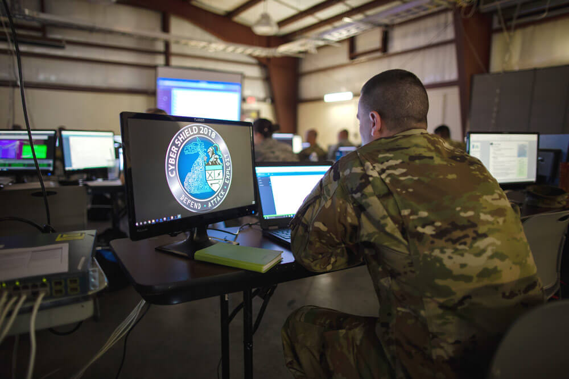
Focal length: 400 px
**Can I get the width of the computer monitor @ (185, 175)? A rough figure will do.**
0.4 m

**How far do you reckon the second computer monitor @ (507, 155) is from the computer monitor @ (185, 175)? A rough figure will do.**
2.2 m

**How do the second computer monitor @ (507, 155) and the computer monitor @ (185, 175) compare, which is closer to the camera?**
The computer monitor

**Work out how far the notepad on table @ (239, 256) is from the camera's viewpoint. A rough figure will do.**
1.2 m

**Along its longest axis, how long is the second computer monitor @ (507, 155)? A rough figure will do.**
0.5 m

